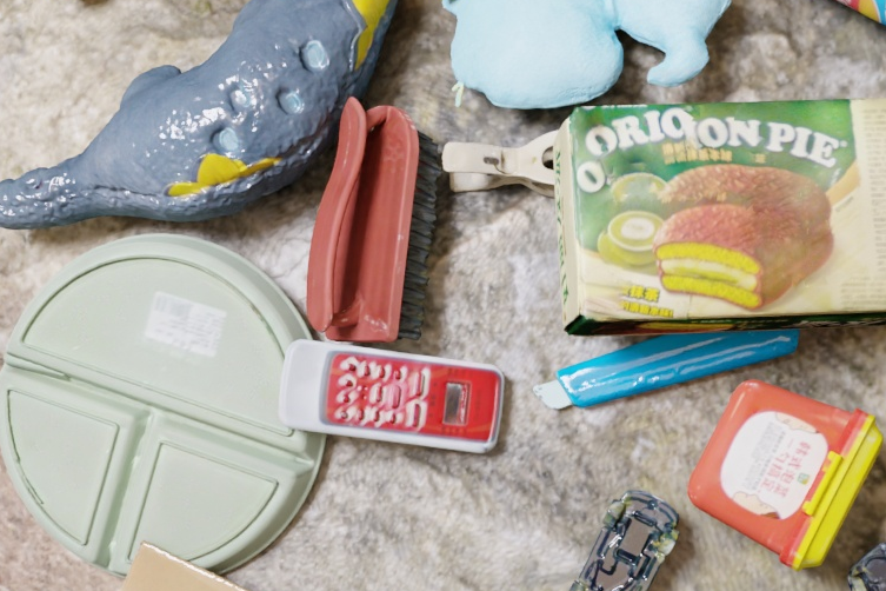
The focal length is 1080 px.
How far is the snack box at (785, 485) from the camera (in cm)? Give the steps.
Opposite edges: (859, 409), (782, 562)
True size across the line of sight: about 9.4 cm
Apparent size = sqrt((859 - 782)^2 + (562 - 409)^2) = 171 px
Distance = focal length * true size / apparent size = 1080 * 9.4 / 171 = 59.4 cm
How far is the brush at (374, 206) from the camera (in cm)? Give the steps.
Opposite edges: (389, 105), (356, 342)
True size across the line of sight: about 14.5 cm
Apparent size = sqrt((389 - 356)^2 + (342 - 105)^2) = 239 px
Distance = focal length * true size / apparent size = 1080 * 14.5 / 239 = 65.5 cm
